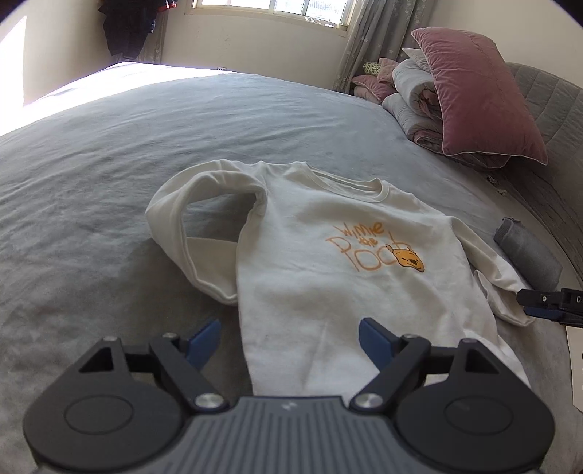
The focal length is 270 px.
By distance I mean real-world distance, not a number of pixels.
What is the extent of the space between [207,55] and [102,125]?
6.687 feet

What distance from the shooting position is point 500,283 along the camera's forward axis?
0.327 meters

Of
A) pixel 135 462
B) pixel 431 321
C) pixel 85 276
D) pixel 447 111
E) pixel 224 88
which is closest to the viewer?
pixel 135 462

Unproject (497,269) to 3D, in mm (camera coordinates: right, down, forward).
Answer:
(335, 19, 344)

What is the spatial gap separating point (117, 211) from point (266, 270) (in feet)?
0.650

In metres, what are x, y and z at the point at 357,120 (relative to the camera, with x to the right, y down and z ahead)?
(0.236, -0.478, 0.846)

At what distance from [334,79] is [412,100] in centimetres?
153.2

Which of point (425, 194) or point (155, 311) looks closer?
point (155, 311)

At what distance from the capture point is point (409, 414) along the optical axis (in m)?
0.053

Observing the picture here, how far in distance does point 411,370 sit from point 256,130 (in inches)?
22.32

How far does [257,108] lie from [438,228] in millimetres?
571

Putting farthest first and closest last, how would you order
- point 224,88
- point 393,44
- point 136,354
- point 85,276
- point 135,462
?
point 393,44
point 224,88
point 85,276
point 136,354
point 135,462

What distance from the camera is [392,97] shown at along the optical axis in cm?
110.4

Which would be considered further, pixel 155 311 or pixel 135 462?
pixel 155 311

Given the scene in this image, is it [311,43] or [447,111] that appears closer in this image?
[447,111]

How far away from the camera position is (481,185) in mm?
718

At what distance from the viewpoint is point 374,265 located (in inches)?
12.01

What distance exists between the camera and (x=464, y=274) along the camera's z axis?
316mm

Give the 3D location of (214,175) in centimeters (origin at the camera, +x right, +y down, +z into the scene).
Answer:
(-7.2, -7.8, 24.5)

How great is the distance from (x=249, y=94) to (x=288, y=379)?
901 millimetres

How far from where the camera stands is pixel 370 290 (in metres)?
0.268

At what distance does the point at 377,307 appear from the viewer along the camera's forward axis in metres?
0.246

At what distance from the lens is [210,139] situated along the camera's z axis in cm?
45.4
